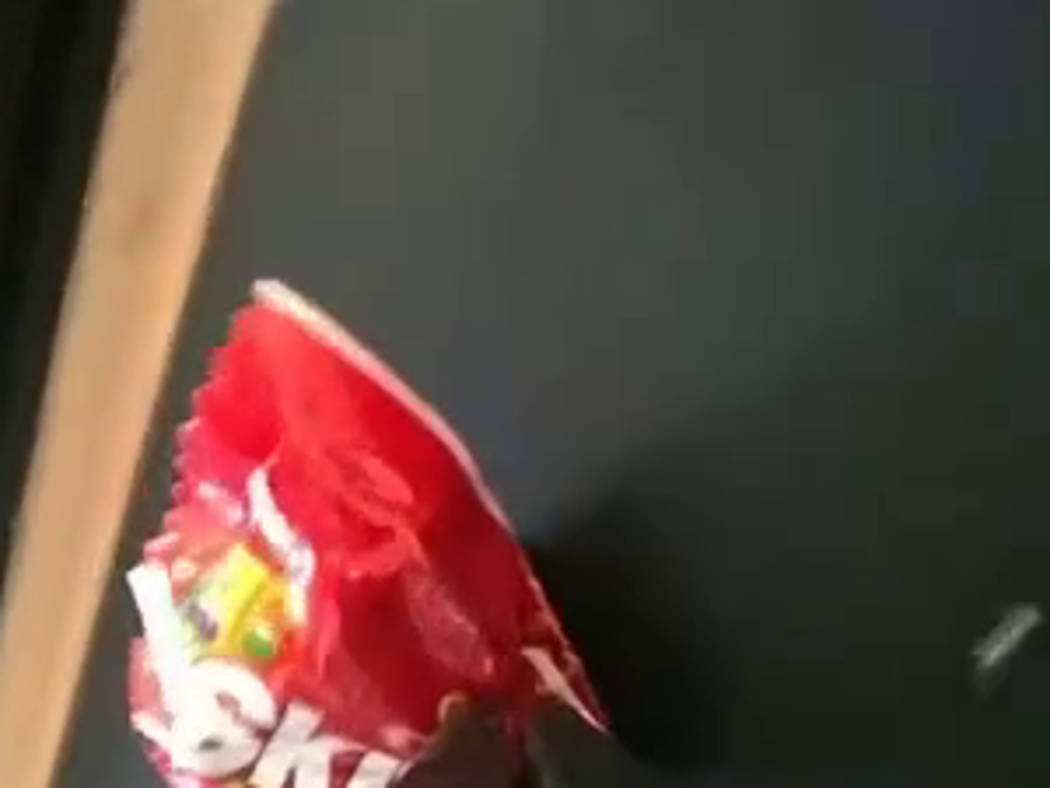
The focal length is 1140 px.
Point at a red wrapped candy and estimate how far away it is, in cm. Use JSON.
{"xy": [320, 614], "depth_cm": 10.2}
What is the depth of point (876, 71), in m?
0.088
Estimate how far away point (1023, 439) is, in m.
0.087
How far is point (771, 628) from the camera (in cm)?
10.3
